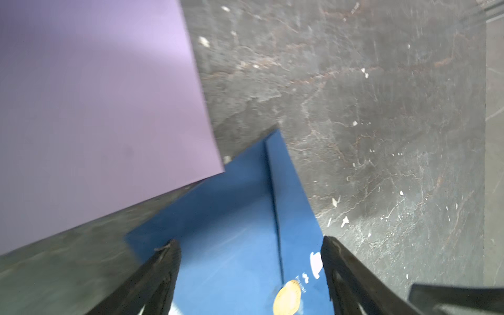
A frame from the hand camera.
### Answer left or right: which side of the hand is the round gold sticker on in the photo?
Right.

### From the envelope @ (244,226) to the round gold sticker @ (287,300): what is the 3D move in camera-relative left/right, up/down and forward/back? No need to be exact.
Right 33 millimetres, down 60 millimetres and forward 18 millimetres.

